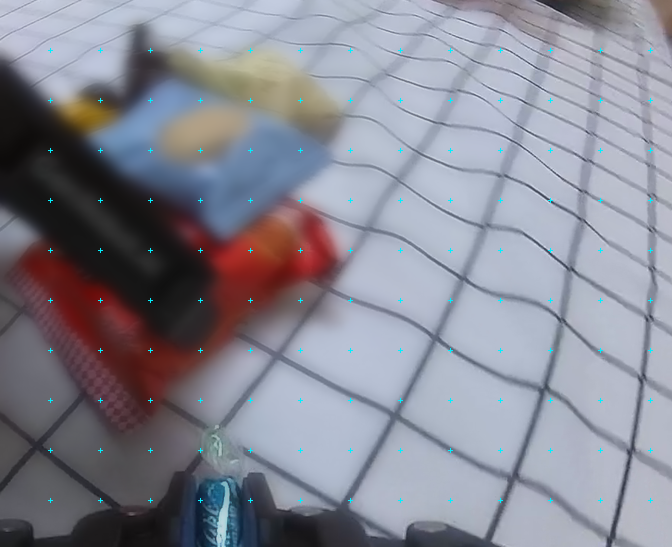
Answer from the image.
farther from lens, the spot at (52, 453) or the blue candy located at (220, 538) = spot at (52, 453)
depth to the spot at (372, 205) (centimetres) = 26
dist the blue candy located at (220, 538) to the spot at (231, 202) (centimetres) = 12
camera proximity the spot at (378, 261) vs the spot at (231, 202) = spot at (231, 202)
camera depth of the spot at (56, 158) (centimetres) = 9
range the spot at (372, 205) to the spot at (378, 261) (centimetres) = 4
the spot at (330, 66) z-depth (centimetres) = 35
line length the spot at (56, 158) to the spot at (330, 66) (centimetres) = 29
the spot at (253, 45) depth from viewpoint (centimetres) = 37
